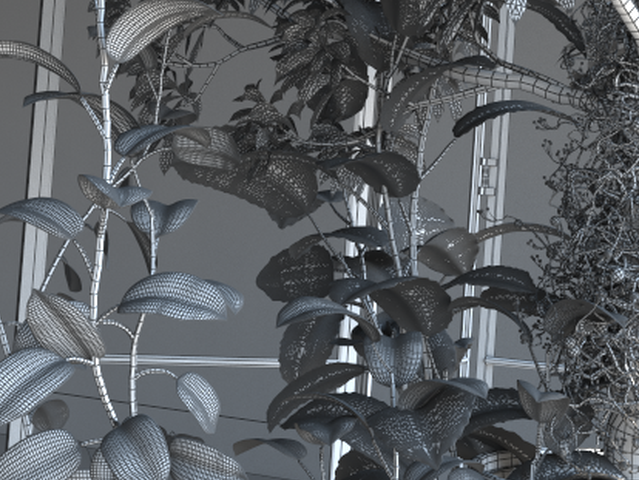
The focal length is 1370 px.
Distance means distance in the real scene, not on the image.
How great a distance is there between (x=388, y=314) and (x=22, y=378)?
41.9 inches

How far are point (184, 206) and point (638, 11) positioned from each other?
32.6 inches

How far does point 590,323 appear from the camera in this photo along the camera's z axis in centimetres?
224

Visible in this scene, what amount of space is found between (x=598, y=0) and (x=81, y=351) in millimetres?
1849

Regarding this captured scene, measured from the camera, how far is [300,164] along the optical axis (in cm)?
267

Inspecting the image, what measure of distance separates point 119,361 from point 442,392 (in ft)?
3.94

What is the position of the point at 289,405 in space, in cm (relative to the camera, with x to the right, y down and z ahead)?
(-6, 31, 260)

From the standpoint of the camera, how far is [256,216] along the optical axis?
325 inches

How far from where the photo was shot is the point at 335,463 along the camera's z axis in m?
3.31

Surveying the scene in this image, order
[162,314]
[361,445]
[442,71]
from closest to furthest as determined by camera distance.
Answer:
[162,314]
[361,445]
[442,71]

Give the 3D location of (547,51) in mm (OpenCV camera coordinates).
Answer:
(1255, -1039, 7501)

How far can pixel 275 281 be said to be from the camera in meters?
2.94

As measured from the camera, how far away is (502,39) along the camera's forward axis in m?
4.03

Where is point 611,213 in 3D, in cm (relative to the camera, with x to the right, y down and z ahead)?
(50, -5, 233)

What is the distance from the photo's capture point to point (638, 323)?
87.1 inches

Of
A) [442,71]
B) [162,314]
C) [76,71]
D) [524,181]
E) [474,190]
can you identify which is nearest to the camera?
[162,314]

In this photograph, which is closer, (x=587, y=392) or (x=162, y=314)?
(x=162, y=314)

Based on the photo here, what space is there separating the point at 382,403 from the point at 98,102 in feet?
3.15

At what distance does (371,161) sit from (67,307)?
1.00 metres

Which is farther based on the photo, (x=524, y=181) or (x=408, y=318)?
(x=524, y=181)

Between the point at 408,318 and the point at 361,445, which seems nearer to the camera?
the point at 361,445

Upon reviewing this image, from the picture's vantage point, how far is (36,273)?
300 centimetres

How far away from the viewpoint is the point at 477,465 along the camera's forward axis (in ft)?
7.14
